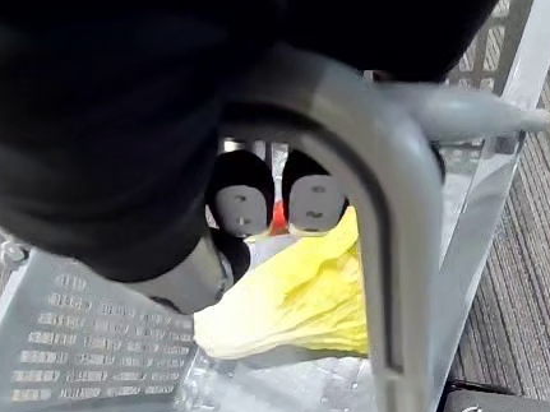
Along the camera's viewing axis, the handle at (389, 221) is 0.062 m out.
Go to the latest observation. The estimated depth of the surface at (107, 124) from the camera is 0.049 m.
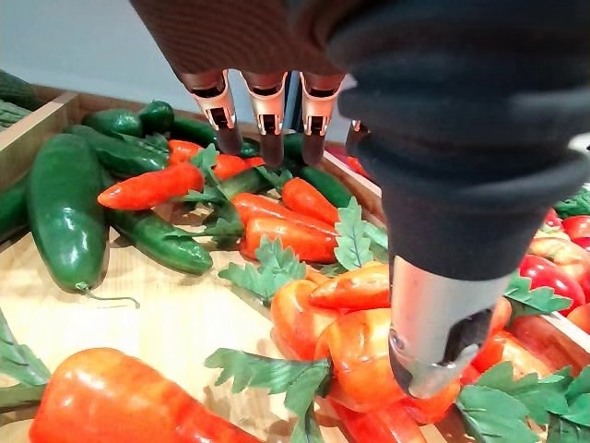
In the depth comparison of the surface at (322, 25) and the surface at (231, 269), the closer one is the surface at (322, 25).
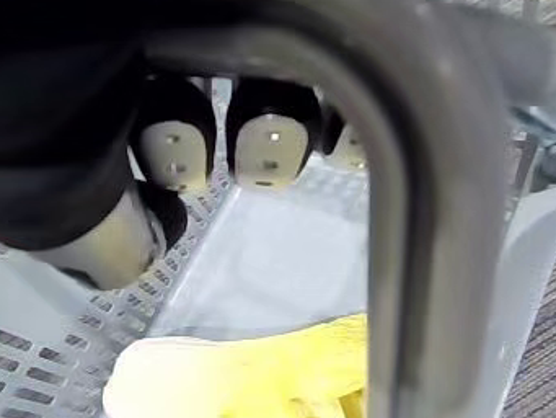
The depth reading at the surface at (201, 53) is 0.063 m.
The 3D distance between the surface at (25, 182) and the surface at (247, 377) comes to 0.262 m.
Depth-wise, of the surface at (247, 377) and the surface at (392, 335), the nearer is the surface at (392, 335).
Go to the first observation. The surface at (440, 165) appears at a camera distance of 0.064 m.
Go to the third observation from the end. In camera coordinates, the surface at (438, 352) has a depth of 0.156 m.
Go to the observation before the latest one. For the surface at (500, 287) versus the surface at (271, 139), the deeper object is the surface at (271, 139).
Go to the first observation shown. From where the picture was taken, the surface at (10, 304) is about 0.250 m away.
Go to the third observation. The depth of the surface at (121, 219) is 0.085 m.
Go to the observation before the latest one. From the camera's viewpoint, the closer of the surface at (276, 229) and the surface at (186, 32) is the surface at (186, 32).
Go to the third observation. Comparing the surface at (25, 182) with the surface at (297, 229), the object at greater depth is the surface at (297, 229).
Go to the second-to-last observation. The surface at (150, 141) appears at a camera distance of 0.346 m.
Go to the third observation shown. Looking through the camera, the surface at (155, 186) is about 0.099 m away.
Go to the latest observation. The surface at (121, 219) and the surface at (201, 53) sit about 0.036 m from each other.
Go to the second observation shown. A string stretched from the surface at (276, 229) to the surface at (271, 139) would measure 0.099 m.
